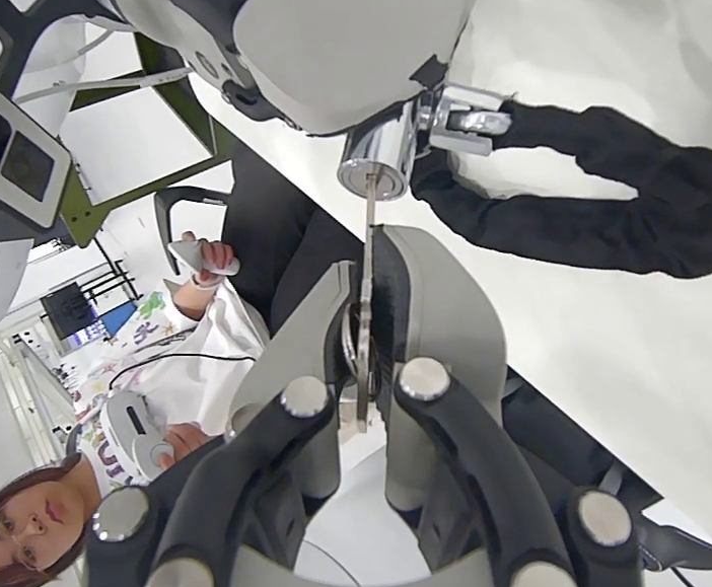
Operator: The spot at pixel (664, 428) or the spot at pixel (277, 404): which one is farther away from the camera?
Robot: the spot at pixel (664, 428)
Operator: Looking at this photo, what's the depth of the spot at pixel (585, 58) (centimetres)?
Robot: 18.8cm
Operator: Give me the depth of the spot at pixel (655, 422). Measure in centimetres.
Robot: 27.4cm
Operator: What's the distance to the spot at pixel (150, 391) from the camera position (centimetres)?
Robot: 92.5cm
